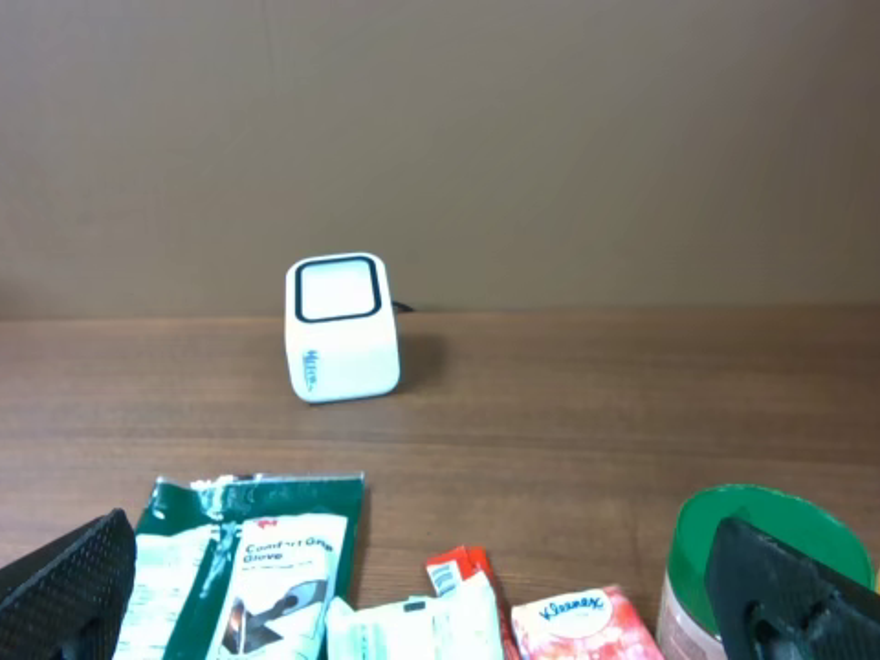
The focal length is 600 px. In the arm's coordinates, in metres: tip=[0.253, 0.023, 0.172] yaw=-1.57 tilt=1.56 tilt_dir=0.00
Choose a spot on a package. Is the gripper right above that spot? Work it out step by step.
Package: pixel (583, 624)
Going straight down, the gripper lands: below the picture
Offset right in the picture ~ 0.060 m
Offset up in the picture ~ 0.107 m
Picture right, in the arm's axes = (cos(yaw), sin(yaw)) = (cos(-1.57), sin(-1.57)) = (0.001, -1.000)
Picture up, in the arm's axes = (-sin(yaw), cos(yaw)) = (1.000, 0.001)
Move = offset right * picture right + offset up * picture up = 0.060 * (0.001, -1.000) + 0.107 * (1.000, 0.001) = (0.107, -0.060) m
Goal = tip + move = (0.253, 0.023) + (0.107, -0.060) = (0.360, -0.037) m
Distance to move = sqrt(0.107**2 + (-0.060)**2) = 0.123 m
Lined up (within 0.02 m)? 0.123 >= 0.02, so no
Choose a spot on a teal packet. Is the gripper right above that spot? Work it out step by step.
Teal packet: pixel (246, 538)
Going straight down, the gripper lands: below the picture
Offset right in the picture ~ -0.114 m
Offset up in the picture ~ 0.186 m
Picture right, in the arm's axes = (cos(yaw), sin(yaw)) = (cos(-1.57), sin(-1.57)) = (0.001, -1.000)
Picture up, in the arm's axes = (-sin(yaw), cos(yaw)) = (1.000, 0.001)
Move = offset right * picture right + offset up * picture up = -0.114 * (0.001, -1.000) + 0.186 * (1.000, 0.001) = (0.186, 0.114) m
Goal = tip + move = (0.253, 0.023) + (0.186, 0.114) = (0.439, 0.137) m
Distance to move = sqrt(0.186**2 + 0.114**2) = 0.218 m
Lined up (within 0.02 m)? 0.218 >= 0.02, so no
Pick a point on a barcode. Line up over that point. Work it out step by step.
Barcode: pixel (450, 567)
Going straight down, the gripper lands: below the picture
Offset right in the picture ~ 0.003 m
Offset up in the picture ~ 0.164 m
Picture right, in the arm's axes = (cos(yaw), sin(yaw)) = (cos(-1.57), sin(-1.57)) = (0.001, -1.000)
Picture up, in the arm's axes = (-sin(yaw), cos(yaw)) = (1.000, 0.001)
Move = offset right * picture right + offset up * picture up = 0.003 * (0.001, -1.000) + 0.164 * (1.000, 0.001) = (0.164, -0.003) m
Goal = tip + move = (0.253, 0.023) + (0.164, -0.003) = (0.417, 0.020) m
Distance to move = sqrt(0.164**2 + (-0.003)**2) = 0.164 m
Already lined up (within 0.02 m)? 0.164 >= 0.02, so no
